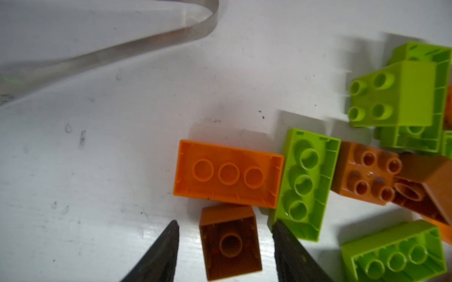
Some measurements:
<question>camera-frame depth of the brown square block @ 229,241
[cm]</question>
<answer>10 cm.</answer>
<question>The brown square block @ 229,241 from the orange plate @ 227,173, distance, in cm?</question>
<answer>4 cm.</answer>
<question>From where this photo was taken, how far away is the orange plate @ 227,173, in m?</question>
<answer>0.10 m.</answer>
